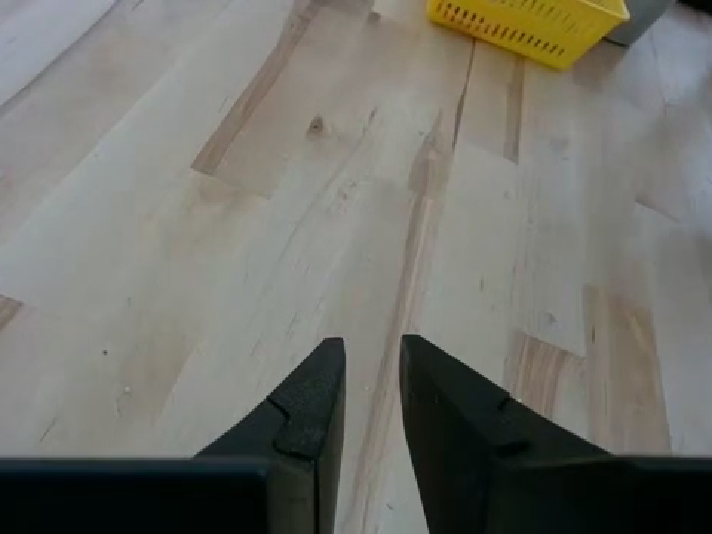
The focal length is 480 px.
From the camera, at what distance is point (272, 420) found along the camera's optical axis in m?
0.066

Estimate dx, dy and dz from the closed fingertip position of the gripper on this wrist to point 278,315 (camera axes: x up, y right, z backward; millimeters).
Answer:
(-1, -37, -95)

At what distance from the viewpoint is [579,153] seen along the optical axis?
34.8 cm

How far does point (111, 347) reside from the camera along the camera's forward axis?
0.576 feet

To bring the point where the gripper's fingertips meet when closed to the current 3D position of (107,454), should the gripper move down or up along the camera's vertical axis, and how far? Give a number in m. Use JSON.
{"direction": "down", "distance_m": 0.043}

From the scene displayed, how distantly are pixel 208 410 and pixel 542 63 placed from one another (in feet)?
1.254

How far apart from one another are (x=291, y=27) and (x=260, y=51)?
4.1cm

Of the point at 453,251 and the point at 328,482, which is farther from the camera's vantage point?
the point at 453,251

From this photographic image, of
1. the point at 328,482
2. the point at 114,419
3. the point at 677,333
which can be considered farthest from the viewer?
the point at 677,333

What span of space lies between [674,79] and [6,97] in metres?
0.540

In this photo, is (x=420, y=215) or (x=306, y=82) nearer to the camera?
(x=420, y=215)

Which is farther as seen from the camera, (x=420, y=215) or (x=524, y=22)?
(x=524, y=22)

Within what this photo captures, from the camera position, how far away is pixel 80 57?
0.829 feet

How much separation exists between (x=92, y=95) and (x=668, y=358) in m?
0.332

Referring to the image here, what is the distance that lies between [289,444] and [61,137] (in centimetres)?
22.4

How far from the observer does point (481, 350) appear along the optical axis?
0.228 metres

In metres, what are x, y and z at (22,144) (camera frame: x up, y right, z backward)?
(0.056, -0.154, -0.212)

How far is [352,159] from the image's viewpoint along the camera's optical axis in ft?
0.896

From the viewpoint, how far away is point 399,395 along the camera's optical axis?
202 millimetres

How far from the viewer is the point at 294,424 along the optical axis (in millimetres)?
65

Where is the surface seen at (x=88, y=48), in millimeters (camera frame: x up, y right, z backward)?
(122, -149, -258)

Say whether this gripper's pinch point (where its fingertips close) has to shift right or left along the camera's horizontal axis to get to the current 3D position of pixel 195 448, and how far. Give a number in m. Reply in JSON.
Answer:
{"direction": "left", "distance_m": 0.061}

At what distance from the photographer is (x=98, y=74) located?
0.820ft

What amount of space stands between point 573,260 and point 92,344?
9.85 inches

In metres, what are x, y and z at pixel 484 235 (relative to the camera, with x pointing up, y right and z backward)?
(0.018, 0.071, -0.272)

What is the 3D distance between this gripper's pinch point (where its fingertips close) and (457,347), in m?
0.123

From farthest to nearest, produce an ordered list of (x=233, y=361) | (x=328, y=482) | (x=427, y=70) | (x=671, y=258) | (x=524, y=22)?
(x=524, y=22) > (x=427, y=70) > (x=671, y=258) > (x=233, y=361) > (x=328, y=482)
